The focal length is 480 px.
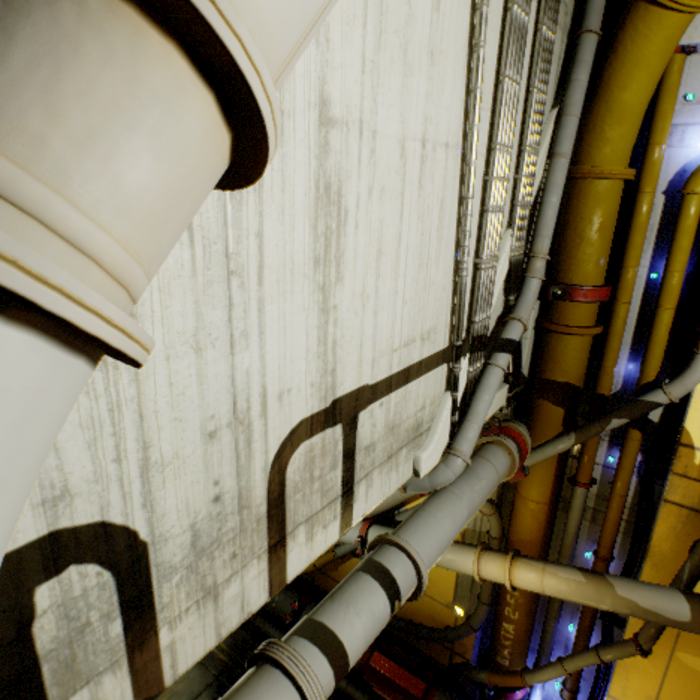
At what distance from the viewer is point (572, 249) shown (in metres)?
6.78

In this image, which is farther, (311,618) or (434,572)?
(434,572)

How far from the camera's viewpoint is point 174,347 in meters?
2.42

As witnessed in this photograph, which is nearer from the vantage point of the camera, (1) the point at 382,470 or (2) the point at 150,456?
(2) the point at 150,456

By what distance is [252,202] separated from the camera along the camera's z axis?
2.63 m

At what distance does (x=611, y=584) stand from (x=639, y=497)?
5.29 feet

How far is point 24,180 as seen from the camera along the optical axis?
0.71 m

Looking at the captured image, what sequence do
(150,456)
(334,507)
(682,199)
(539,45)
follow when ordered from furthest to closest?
(682,199), (539,45), (334,507), (150,456)

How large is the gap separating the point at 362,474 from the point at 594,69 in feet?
21.5

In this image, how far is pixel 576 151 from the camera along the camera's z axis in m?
6.55

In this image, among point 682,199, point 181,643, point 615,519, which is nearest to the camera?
point 181,643

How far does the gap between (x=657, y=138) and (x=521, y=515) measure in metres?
6.06

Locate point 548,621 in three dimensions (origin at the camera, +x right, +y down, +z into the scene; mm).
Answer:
(3654, 5011, 8674)

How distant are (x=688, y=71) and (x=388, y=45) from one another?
5231 millimetres

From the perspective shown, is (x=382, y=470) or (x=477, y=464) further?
(x=477, y=464)

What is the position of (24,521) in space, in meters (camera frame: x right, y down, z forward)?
(-1.36, 0.72, 2.02)

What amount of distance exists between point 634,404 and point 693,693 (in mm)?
4925

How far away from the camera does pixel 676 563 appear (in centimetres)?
710

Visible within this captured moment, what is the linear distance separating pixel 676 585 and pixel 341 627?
233 inches

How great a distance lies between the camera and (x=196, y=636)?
299cm

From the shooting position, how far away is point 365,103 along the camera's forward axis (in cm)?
322

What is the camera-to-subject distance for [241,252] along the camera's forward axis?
2641 millimetres

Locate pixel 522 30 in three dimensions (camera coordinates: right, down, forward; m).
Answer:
(1.68, -3.09, 4.66)
